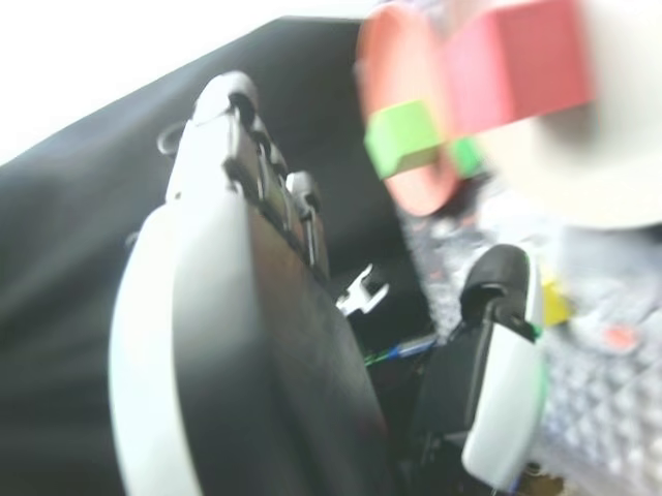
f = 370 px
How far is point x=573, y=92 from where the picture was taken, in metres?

0.200

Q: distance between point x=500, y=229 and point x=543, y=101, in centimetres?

14.8

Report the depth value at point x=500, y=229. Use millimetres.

333

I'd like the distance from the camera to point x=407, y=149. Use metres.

0.365

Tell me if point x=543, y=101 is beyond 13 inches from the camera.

no

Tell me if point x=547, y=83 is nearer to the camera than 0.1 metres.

no

